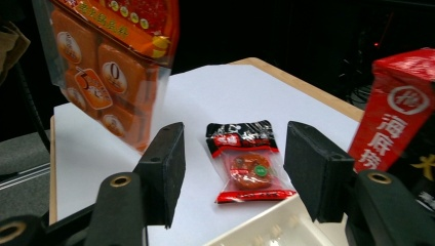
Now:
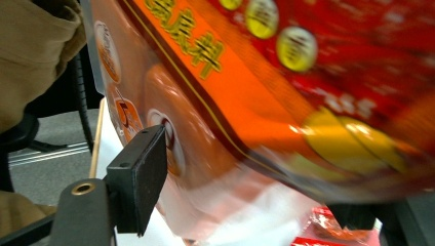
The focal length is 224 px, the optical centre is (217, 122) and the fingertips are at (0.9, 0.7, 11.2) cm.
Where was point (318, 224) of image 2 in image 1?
[236, 180]
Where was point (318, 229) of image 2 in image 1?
[236, 183]
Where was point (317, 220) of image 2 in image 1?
[234, 177]
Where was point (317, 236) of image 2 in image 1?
[237, 188]
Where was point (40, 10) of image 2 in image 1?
out of view
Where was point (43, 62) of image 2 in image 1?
out of view
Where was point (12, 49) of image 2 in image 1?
out of view
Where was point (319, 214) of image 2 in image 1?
[236, 173]
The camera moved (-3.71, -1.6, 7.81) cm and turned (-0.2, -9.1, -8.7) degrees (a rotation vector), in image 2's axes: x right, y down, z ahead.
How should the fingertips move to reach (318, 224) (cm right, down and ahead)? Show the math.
Match in image 1: (236, 180)
Lens distortion: small
Corrected for the turn = (236, 180) rotated by (0.2, 9.1, 8.7) degrees = (263, 186)
Parallax in x = 263 - 318 = -55 px
Pixels from centre = 263 - 217 = 46 px
Depth = (focal length × move right - pixels from centre × move ahead) / parallax = (224 × (-3.71) - 46 × 7.81) / (-55) = (-831.04 - 359.26) / (-55) = -1190.3 / (-55) = 21.6 cm
Right of the camera ≈ 9.9 cm
Down from the camera ≈ 10.0 cm
Offset = (right, down, depth) - fingertips = (9.9, 10.0, 21.6) - (0.9, 0.7, 11.2) = (9.0, 9.3, 10.4) cm
If I closed now, would that point be between the fingertips? no
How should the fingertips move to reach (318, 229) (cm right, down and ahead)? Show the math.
Match in image 1: (236, 183)
Lens distortion: small
Corrected for the turn = (236, 183) rotated by (0.2, 9.1, 8.7) degrees = (263, 189)
Parallax in x = 263 - 318 = -55 px
Pixels from centre = 263 - 217 = 46 px
Depth = (focal length × move right - pixels from centre × move ahead) / parallax = (224 × (-3.71) - 46 × 7.81) / (-55) = (-831.04 - 359.26) / (-55) = -1190.3 / (-55) = 21.6 cm
Right of the camera ≈ 9.9 cm
Down from the camera ≈ 10.4 cm
Offset = (right, down, depth) - fingertips = (9.9, 10.4, 21.6) - (0.9, 0.7, 11.2) = (9.0, 9.7, 10.4) cm
If I closed now, would that point be between the fingertips? no
